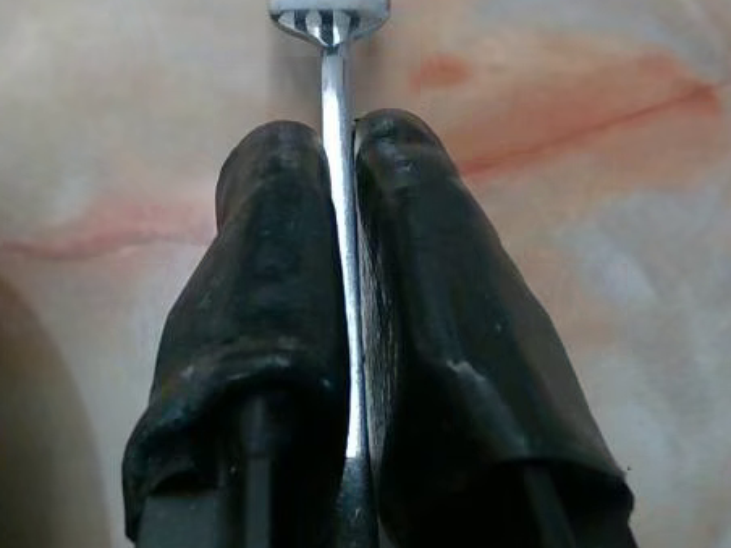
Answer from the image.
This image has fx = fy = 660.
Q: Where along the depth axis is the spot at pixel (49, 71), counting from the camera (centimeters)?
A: 12.3 centimetres.
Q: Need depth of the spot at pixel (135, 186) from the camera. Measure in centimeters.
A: 11.2 centimetres.
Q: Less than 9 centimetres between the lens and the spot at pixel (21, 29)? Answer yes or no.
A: No.
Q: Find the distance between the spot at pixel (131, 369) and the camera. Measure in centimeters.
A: 9.6 centimetres.
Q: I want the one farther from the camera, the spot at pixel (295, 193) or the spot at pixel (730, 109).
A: The spot at pixel (730, 109).
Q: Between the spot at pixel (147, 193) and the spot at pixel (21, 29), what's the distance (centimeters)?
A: 5.3 centimetres.
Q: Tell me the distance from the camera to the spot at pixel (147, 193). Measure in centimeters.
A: 11.2 centimetres.
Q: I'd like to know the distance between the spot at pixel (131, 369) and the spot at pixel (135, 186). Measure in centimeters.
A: 3.5 centimetres.
